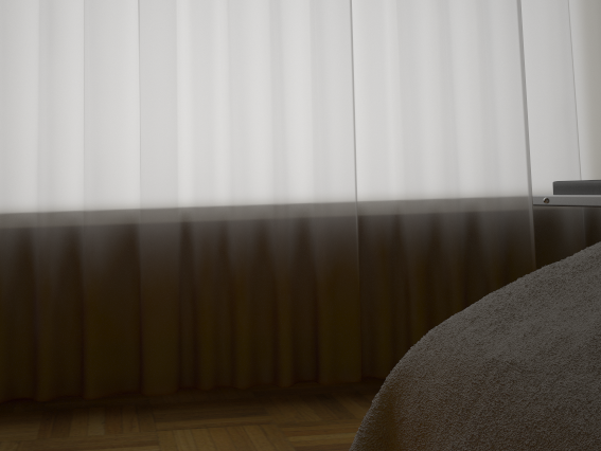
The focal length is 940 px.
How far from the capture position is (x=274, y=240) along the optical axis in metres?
2.33

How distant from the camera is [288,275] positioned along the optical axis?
232 centimetres

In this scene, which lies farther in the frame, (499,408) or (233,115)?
(233,115)

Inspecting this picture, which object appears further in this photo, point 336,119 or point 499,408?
point 336,119

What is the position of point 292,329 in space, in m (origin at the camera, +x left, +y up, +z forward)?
(0.02, -0.25, 2.34)

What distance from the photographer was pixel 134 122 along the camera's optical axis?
2280 mm

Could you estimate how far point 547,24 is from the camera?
2491 millimetres

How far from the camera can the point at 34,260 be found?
7.29ft

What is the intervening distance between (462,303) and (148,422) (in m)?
0.83

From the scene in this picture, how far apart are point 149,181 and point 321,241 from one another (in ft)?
1.47

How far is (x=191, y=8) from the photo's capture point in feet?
7.48

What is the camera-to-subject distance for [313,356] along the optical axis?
239cm

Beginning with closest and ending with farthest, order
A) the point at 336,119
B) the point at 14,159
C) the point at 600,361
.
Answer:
the point at 600,361 < the point at 14,159 < the point at 336,119

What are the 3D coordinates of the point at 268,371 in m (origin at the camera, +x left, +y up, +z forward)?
(0.08, -0.35, 2.36)

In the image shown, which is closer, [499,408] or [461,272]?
[499,408]

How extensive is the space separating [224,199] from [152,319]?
0.34 meters

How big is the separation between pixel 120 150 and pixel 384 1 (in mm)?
779

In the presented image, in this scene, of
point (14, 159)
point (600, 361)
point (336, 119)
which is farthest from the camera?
point (336, 119)

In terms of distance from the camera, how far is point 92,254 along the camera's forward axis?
2216 mm

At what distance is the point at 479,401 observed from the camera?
882 millimetres

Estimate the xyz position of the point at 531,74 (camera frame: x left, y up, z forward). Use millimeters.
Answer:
(-608, 400, 2496)

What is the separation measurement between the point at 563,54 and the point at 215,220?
1.00 meters

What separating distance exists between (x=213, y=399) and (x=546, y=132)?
1102 millimetres
